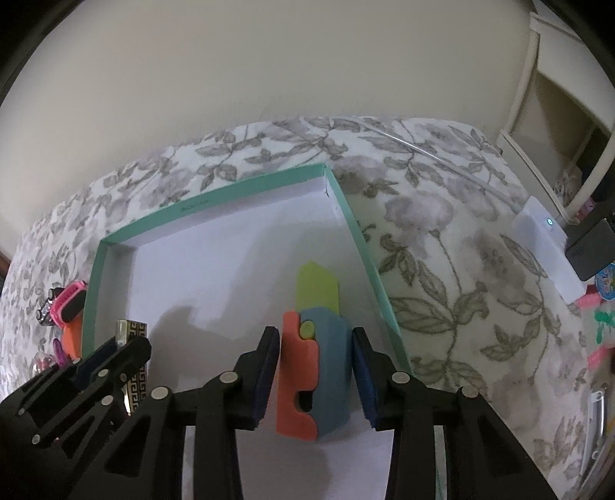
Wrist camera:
Can you tell how far pixel <271, 198> is from the camera?

189 millimeters

Pixel <294, 72> and pixel <140, 291>: which one is nearer to the camera?

Pixel <140, 291>

How distant is pixel <326, 384> from pixel <361, 292>?

71 millimeters

How far is pixel <140, 291> away from pixel <271, 198>?

141 millimeters

Could you estimate how far pixel <361, 292> is from the camera?

152 millimeters

I'd like the distance from the camera to pixel <326, 384>.

96 millimeters

How far apart are pixel <342, 101> and pixel <294, 72> in real space, point to point?

79 millimeters

